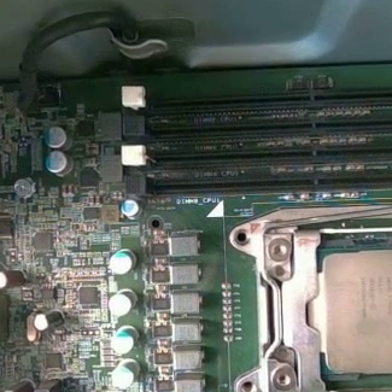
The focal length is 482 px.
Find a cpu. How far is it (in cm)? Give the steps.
Position in the image: (380, 311)
Opposite edges: (372, 250), (372, 374)
Apparent size = 374 - 250 = 124 px
Real size: about 4.4 cm
Depth = focal length * real size / apparent size = 482 * 4.4 / 124 = 17.1 cm
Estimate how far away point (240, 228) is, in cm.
17.7
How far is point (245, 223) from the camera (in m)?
0.18
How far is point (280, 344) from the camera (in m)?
0.17
